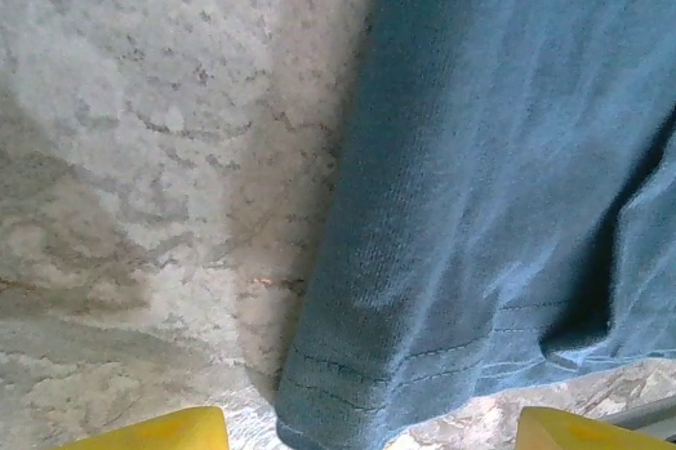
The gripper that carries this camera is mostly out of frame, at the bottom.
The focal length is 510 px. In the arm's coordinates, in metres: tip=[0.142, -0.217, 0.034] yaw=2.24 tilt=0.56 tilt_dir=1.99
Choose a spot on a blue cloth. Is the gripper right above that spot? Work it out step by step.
Blue cloth: pixel (551, 212)
Going straight down, the gripper lands at: (338, 389)
Offset right in the image ≈ 0.063 m
Offset up in the image ≈ 0.019 m
Image right, in the arm's axes = (cos(yaw), sin(yaw)) = (cos(2.24), sin(2.24)) = (-0.620, 0.784)
Image up, in the arm's axes = (-sin(yaw), cos(yaw)) = (-0.784, -0.620)
Move = offset right × image right + offset up × image up = 0.063 × (-0.620, 0.784) + 0.019 × (-0.784, -0.620) = (-0.054, 0.038) m
Target = tip + move = (0.142, -0.217) + (-0.054, 0.038) = (0.088, -0.179) m
Distance to move = √((-0.054)² + 0.038²) = 0.066 m
Lined up (within 0.02 m)? 0.066 ≥ 0.02, so no
